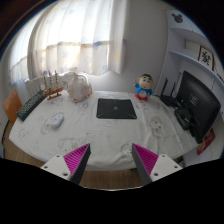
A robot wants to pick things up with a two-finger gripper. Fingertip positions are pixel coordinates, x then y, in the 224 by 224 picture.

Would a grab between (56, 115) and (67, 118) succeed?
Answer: No

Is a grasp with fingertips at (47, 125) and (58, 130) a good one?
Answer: No

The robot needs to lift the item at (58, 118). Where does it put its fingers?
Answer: [[50, 123], [62, 124]]

